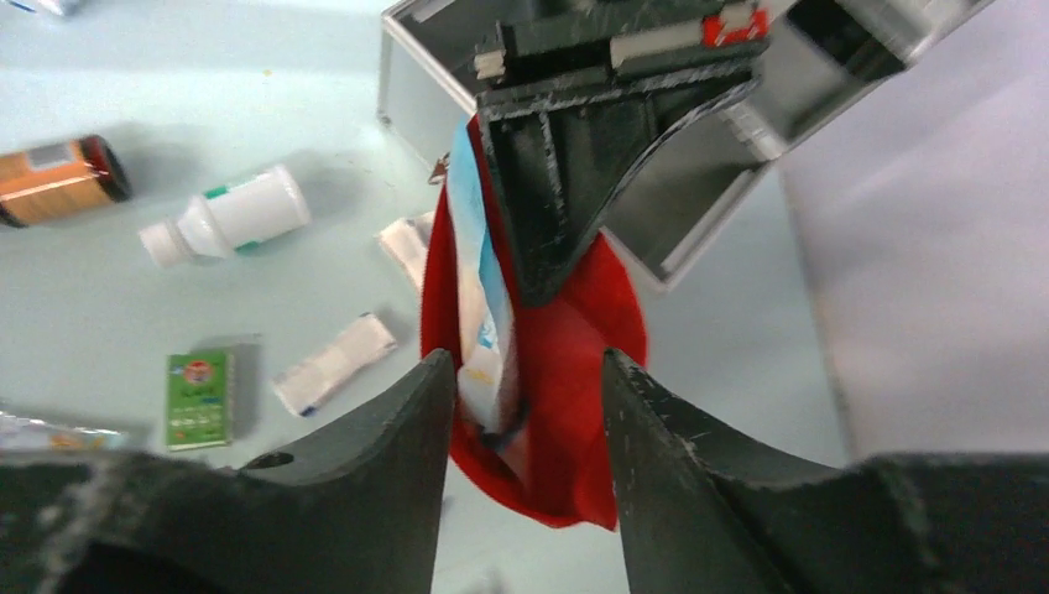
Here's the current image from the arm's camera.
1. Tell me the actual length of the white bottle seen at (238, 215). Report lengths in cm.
10.0 cm.
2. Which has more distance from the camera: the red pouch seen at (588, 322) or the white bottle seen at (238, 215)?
The white bottle.
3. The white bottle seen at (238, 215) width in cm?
4.1 cm.
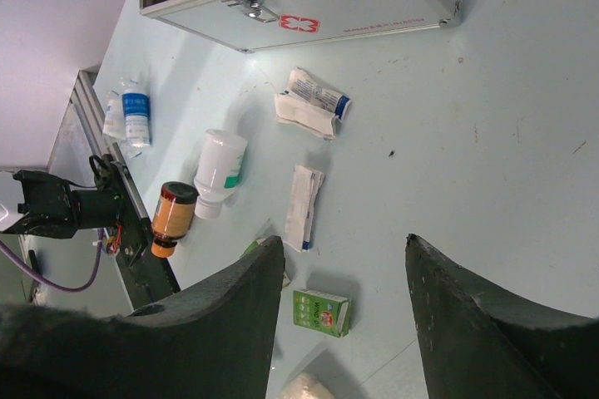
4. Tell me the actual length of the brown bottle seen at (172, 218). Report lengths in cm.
10.5 cm.
